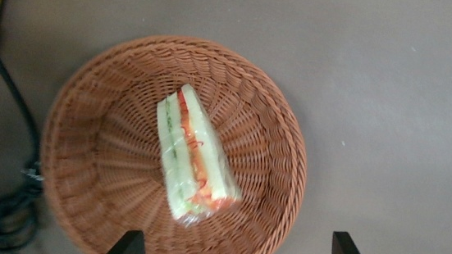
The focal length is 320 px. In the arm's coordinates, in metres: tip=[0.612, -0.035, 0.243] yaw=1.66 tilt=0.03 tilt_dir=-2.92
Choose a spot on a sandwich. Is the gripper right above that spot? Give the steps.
Sandwich: at (194, 155)
Going straight down, the gripper lands at: (254, 152)
Error right in the picture ≈ -0.053 m
Error up in the picture ≈ 0.014 m
Picture right, in the arm's axes = (cos(yaw), sin(yaw)) = (cos(1.66), sin(1.66)) = (-0.089, 0.996)
Picture up, in the arm's axes = (-sin(yaw), cos(yaw)) = (-0.996, -0.089)
Move = error right · picture right + error up · picture up = -0.053 · (-0.089, 0.996) + 0.014 · (-0.996, -0.089) = (-0.009, -0.054) m
Goal = tip + move = (0.612, -0.035) + (-0.009, -0.054) = (0.603, -0.089) m
Distance to move = √((-0.009)² + (-0.054)²) = 0.055 m
Lined up (within 0.02 m)? 0.055 ≥ 0.02, so no
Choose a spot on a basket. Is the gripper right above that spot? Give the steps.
Basket: at (82, 97)
Going straight down, the gripper lands at: (254, 152)
Error right in the picture ≈ -0.187 m
Error up in the picture ≈ 0.069 m
Picture right, in the arm's axes = (cos(yaw), sin(yaw)) = (cos(1.66), sin(1.66)) = (-0.089, 0.996)
Picture up, in the arm's axes = (-sin(yaw), cos(yaw)) = (-0.996, -0.089)
Move = error right · picture right + error up · picture up = -0.187 · (-0.089, 0.996) + 0.069 · (-0.996, -0.089) = (-0.052, -0.192) m
Goal = tip + move = (0.612, -0.035) + (-0.052, -0.192) = (0.560, -0.227) m
Distance to move = √((-0.052)² + (-0.192)²) = 0.199 m
Lined up (within 0.02 m)? 0.199 ≥ 0.02, so no
